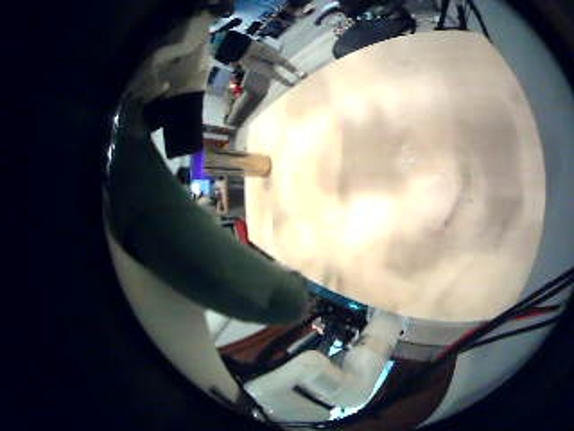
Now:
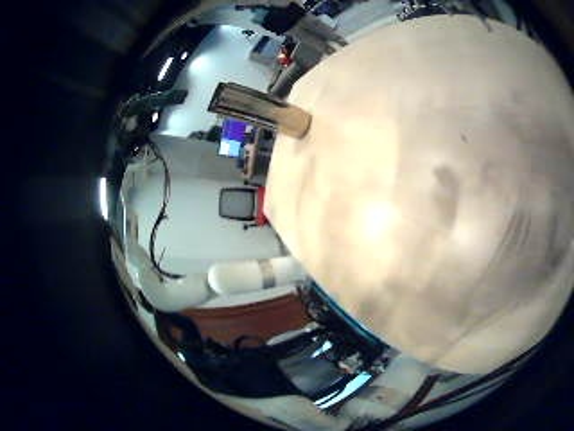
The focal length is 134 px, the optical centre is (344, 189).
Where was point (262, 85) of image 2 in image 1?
[219, 116]
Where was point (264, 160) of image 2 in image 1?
[234, 192]
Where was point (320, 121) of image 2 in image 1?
[277, 159]
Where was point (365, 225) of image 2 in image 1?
[318, 225]
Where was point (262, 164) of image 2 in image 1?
[234, 196]
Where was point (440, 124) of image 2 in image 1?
[342, 160]
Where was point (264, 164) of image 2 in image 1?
[235, 196]
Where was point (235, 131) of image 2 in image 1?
[203, 171]
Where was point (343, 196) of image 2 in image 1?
[303, 212]
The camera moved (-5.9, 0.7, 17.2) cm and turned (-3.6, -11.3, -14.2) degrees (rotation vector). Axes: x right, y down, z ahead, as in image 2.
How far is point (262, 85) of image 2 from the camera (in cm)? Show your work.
Same point in image 1: (219, 116)
Lens distortion: too large to triangulate
Depth ~ 281.9 cm
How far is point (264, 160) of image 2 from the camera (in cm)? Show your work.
Same point in image 1: (234, 192)
Lens distortion: too large to triangulate
Depth ~ 240.9 cm
